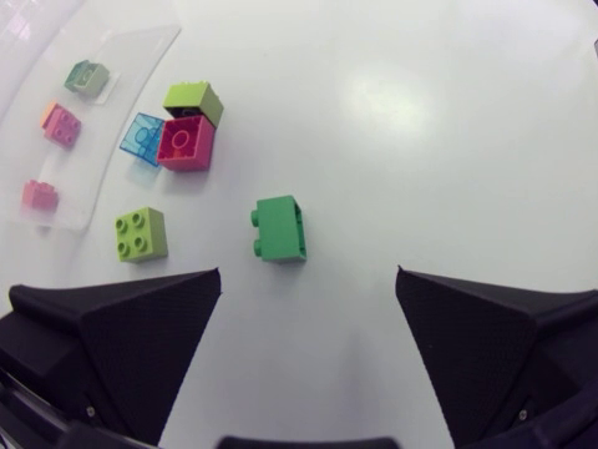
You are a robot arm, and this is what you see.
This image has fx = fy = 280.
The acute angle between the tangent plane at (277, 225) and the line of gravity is 90°.
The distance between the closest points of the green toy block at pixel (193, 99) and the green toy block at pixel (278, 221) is 77 mm.
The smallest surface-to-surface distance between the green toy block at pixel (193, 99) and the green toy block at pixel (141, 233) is 65 mm.
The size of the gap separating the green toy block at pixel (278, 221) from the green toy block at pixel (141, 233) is 70 mm.
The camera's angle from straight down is 13°.
